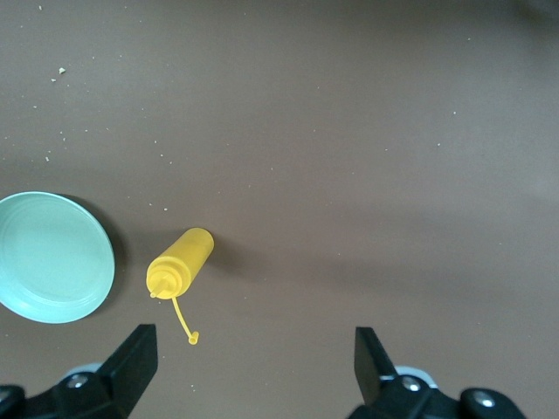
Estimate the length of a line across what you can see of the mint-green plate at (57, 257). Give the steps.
Physical size: about 19.2 cm
Edge pixels: (57, 195), (57, 322)
Apparent size = 322 - 195 = 127 px
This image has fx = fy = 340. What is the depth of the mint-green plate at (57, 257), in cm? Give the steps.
Depth = focal length * physical size / apparent size = 340 * 19.2 / 127 = 51.4 cm
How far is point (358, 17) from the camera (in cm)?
43.3
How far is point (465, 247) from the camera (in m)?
0.49
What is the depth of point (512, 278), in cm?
50.2
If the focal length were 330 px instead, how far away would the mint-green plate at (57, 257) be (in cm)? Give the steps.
Depth = focal length * physical size / apparent size = 330 * 19.2 / 127 = 49.9 cm
